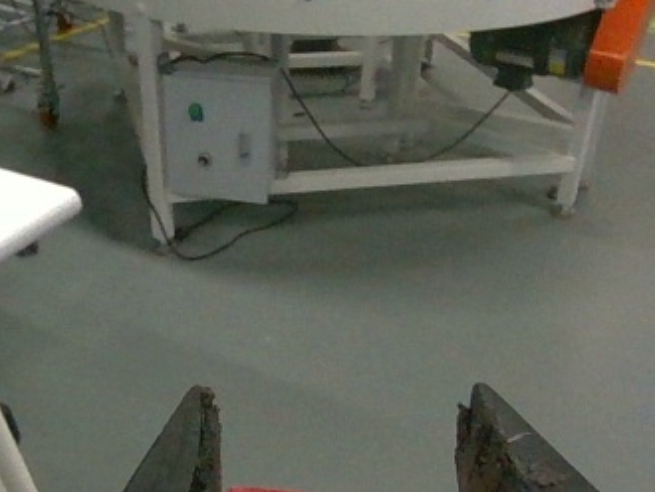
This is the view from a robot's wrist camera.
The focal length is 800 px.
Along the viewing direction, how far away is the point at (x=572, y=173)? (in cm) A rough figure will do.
226 centimetres

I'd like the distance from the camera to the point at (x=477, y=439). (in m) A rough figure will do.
0.09 metres

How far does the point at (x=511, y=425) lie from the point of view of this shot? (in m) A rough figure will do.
0.09 metres

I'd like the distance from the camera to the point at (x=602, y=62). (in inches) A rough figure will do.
75 inches

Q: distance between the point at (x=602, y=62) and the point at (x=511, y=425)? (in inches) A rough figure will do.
78 inches

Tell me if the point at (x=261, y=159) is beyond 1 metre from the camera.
yes

